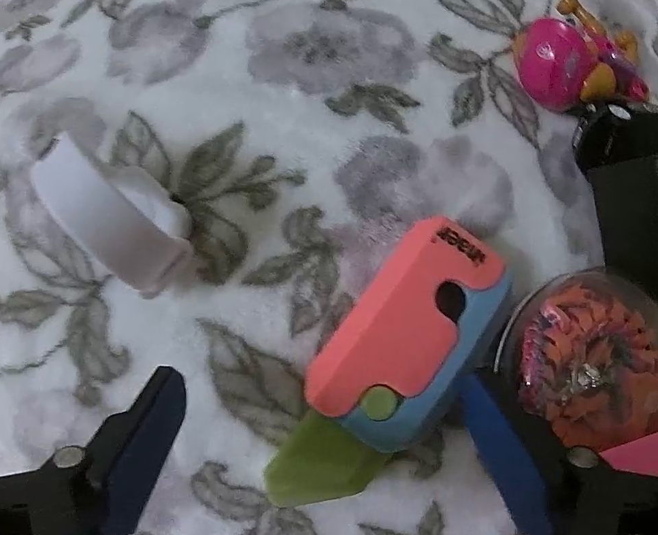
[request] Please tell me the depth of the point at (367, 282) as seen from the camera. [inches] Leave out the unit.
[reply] 5.5
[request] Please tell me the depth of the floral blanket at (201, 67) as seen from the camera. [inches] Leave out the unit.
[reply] 6.2
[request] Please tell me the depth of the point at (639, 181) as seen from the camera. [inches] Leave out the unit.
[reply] 4.4
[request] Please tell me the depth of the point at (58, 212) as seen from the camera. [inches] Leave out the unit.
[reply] 3.9
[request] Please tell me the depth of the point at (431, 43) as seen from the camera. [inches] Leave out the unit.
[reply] 6.3
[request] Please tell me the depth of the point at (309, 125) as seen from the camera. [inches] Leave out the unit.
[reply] 6.0
